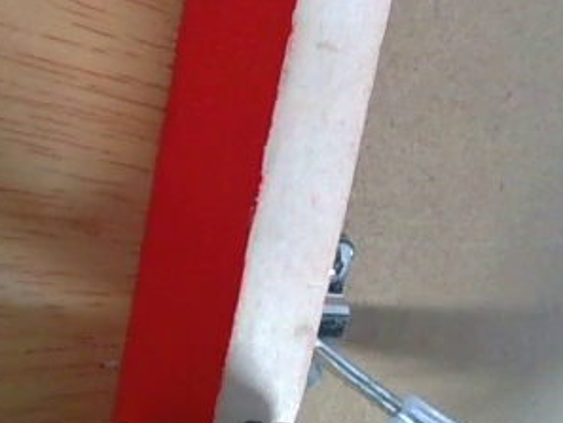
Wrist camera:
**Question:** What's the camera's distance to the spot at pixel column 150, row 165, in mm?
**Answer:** about 96 mm

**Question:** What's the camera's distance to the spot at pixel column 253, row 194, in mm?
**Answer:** about 84 mm

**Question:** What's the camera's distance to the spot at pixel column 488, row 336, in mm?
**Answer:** about 152 mm

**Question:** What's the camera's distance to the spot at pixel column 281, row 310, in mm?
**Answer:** about 91 mm

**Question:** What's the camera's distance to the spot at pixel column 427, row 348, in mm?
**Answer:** about 137 mm

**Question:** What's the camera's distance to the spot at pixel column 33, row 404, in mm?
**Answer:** about 93 mm

